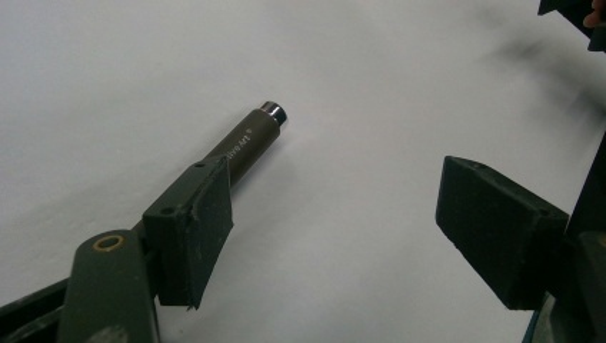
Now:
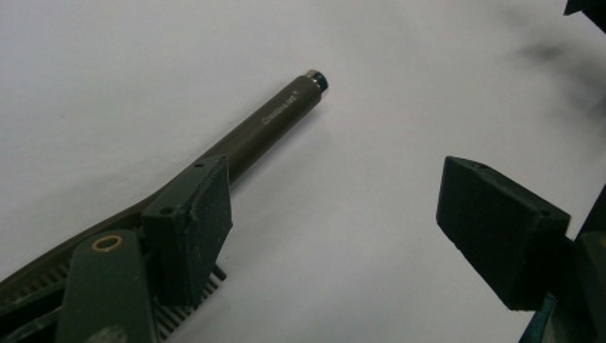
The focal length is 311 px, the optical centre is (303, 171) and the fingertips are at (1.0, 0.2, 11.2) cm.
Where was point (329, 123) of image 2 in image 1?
[293, 154]
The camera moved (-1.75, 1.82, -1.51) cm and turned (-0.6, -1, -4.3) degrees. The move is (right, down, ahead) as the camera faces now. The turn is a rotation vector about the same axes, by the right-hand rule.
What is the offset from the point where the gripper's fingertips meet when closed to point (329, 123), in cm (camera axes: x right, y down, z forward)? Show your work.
In image 1: (293, 154)
Lens distortion: small
Without the rotation = (293, 154) rotated by (0.6, 1, 4.3) degrees = (300, 150)
Disparity in x = 300 - 329 = -29 px
Pixels from centre = 300 - 303 = -3 px
Depth = (focal length · move right - pixels from centre · move ahead) / disparity = (311 · (-1.75) - (-3) · (-1.51)) / (-29) = (-544.25 - 4.53) / (-29) = -548.78 / (-29) = 18.9 cm
Right of the camera = (x - centre x) · depth / focal length = (329 - 303) · 18.9 / 311 = 1.6 cm
Down from the camera = (y - centre y) · depth / focal length = (123 - 171) · 18.9 / 311 = -2.9 cm
Offset = (right, down, depth) - fingertips = (1.6, -2.9, 18.9) - (1.0, 0.2, 11.2) = (0.6, -3.1, 7.7) cm
Between the fingers? no
